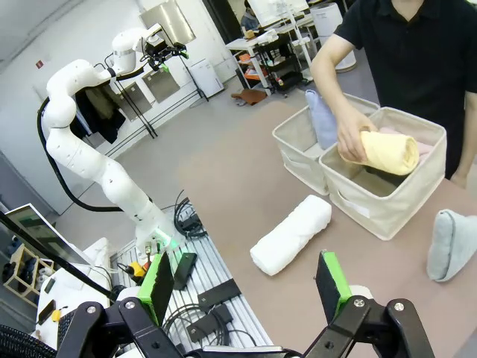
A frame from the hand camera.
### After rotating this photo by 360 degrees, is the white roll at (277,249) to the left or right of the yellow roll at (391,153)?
Left.

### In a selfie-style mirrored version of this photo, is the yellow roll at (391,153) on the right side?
No.

